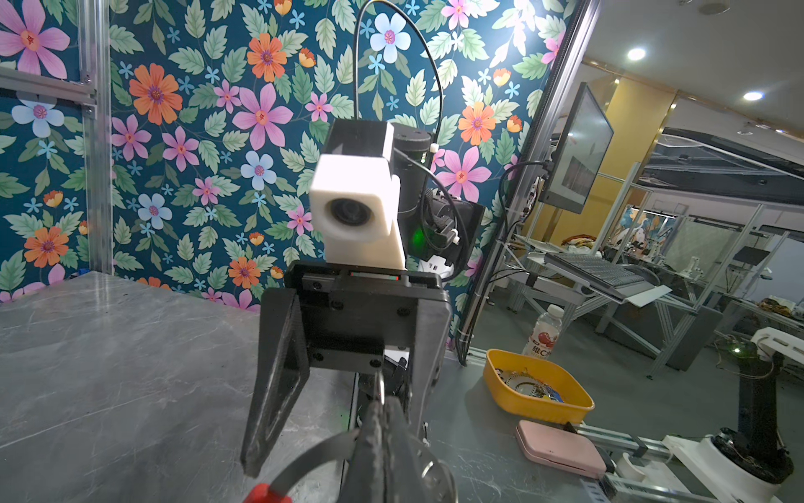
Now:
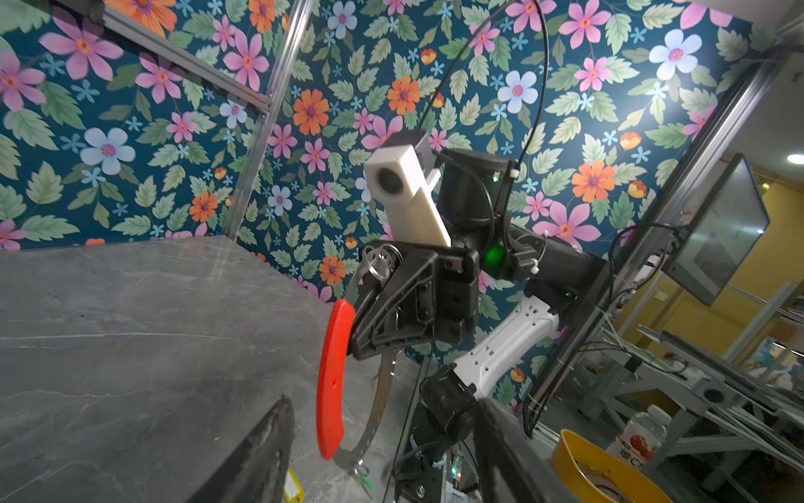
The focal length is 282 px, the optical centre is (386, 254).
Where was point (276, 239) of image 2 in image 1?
[166, 256]
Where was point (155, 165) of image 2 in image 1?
out of view
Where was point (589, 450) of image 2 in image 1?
[510, 358]
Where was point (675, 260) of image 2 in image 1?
[547, 190]
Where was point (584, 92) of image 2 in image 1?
[454, 30]
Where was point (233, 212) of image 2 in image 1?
[97, 238]
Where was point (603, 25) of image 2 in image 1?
out of view
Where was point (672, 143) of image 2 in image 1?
[536, 74]
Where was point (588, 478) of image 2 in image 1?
[510, 383]
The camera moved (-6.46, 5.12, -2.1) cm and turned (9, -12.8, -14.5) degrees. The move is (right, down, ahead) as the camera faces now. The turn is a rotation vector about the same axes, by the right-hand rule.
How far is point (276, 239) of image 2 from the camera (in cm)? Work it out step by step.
Match in image 1: (166, 256)
Lens distortion: small
Corrected for the turn = (166, 256) rotated by (-9, 12.8, 14.5) degrees = (253, 256)
Parallax in x = 253 - 276 = -23 px
Pixels from centre = 253 - 386 = -133 px
Depth = (focal length * move right - pixels from centre * move ahead) / parallax = (282 * (-6.46) - (-133) * (-2.1)) / (-23) = (-1821.72 - 279.3) / (-23) = -2101.02 / (-23) = 91.3 cm
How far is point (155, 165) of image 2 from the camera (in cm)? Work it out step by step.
Match in image 1: out of view, so can't triangulate
Depth by eye: about 64.8 cm
